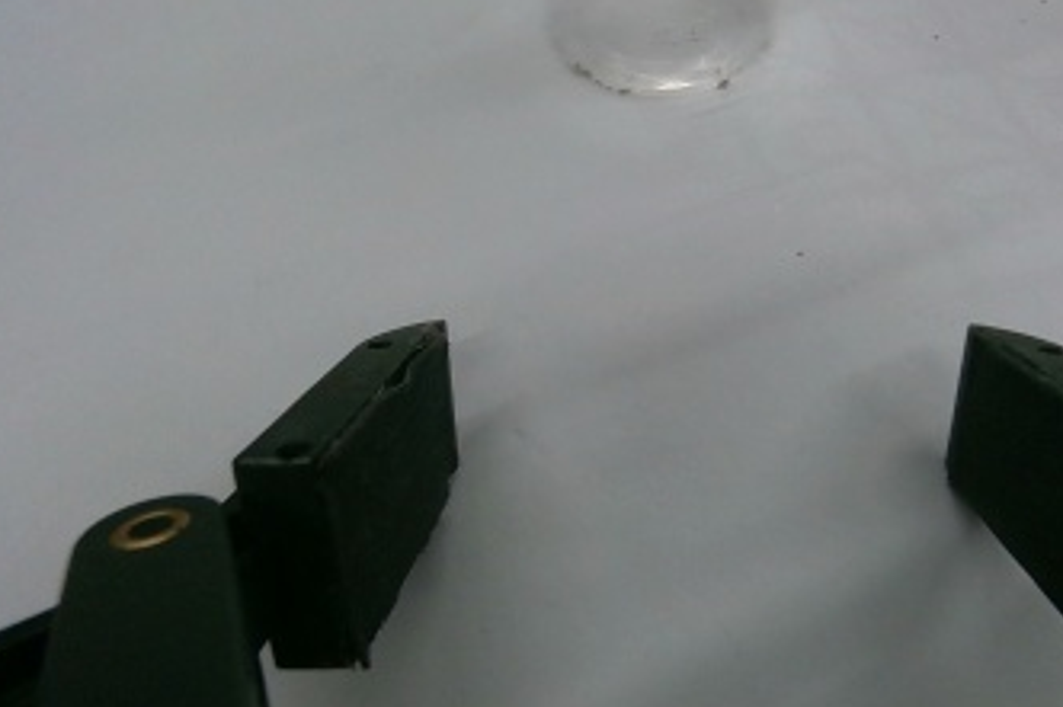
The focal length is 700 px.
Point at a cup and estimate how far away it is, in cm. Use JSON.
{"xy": [661, 4], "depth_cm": 15.4}
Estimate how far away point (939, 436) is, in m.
0.106
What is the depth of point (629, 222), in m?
0.126
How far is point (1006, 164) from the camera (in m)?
0.132
